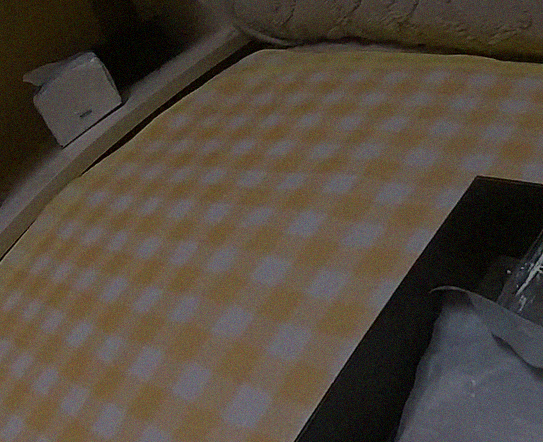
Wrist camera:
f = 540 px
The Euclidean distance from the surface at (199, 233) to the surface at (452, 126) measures 190 millimetres.
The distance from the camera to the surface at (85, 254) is 424 millimetres.
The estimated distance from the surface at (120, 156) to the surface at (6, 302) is 187 millimetres.
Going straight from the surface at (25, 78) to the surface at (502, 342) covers 606 millimetres.
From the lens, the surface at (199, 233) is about 372 millimetres away.
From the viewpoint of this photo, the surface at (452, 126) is 366 millimetres away.
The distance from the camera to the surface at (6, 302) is 427 millimetres.
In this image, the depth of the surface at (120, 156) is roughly 543 millimetres.
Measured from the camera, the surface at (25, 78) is 588 millimetres away.
